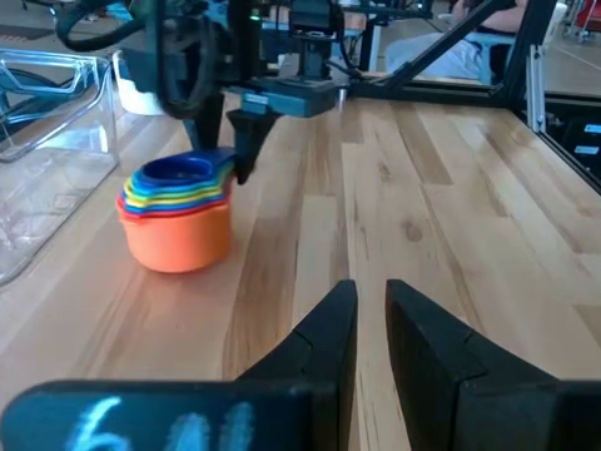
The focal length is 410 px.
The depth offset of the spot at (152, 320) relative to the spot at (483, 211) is -13.1cm.
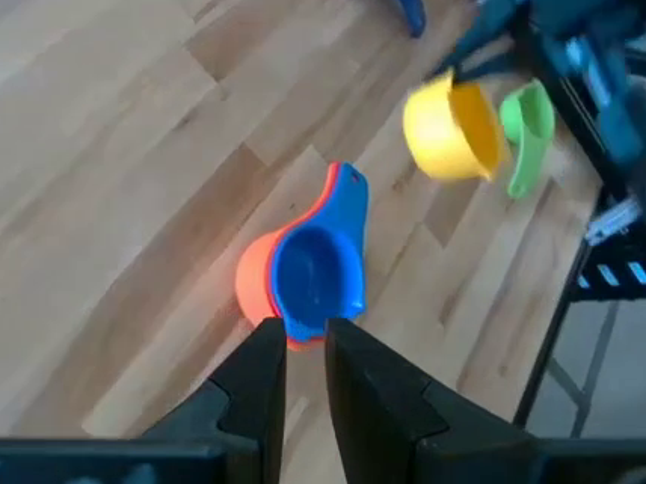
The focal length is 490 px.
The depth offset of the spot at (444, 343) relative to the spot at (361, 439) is 41.0cm.
